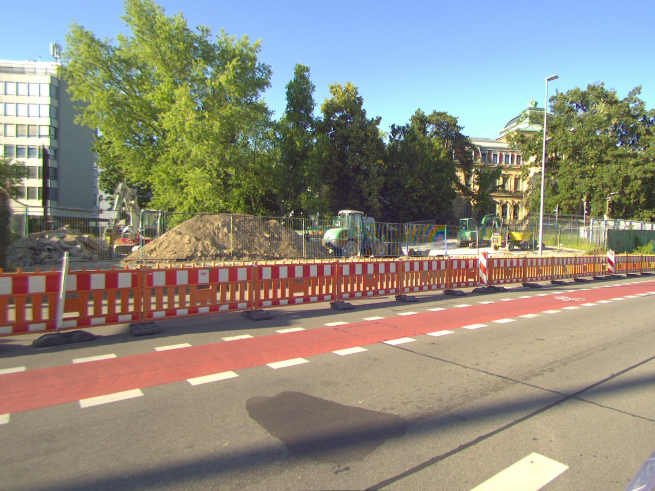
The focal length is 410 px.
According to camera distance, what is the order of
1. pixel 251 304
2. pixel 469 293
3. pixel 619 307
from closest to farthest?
pixel 251 304
pixel 619 307
pixel 469 293

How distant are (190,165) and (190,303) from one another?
27541 millimetres

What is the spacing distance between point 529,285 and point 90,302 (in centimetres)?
1353

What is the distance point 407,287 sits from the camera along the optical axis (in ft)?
37.1

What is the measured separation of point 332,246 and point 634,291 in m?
14.8

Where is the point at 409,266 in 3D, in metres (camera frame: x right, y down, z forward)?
(2.33, 0.57, 11.36)

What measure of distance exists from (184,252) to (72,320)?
1044cm

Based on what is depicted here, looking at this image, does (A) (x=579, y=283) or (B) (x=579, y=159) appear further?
(B) (x=579, y=159)

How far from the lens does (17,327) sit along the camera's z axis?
20.8 ft

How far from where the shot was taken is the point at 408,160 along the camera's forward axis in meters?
43.9

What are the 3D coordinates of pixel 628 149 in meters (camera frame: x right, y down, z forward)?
(38.62, -11.85, 50.21)

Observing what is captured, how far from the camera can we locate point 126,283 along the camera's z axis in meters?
7.23

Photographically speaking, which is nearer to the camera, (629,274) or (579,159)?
(629,274)

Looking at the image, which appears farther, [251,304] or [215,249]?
[215,249]

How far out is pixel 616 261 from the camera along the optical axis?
19.3 metres

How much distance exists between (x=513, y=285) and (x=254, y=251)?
424 inches

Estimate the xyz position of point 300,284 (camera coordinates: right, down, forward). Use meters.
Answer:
(-0.86, 1.18, 12.98)

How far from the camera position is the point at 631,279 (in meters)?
17.0

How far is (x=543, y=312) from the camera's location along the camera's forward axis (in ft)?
28.7

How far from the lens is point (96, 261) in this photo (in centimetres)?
1611

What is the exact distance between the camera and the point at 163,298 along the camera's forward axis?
32.7ft

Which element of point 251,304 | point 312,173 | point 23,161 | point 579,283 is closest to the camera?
point 251,304

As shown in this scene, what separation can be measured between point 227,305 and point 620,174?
55.8m
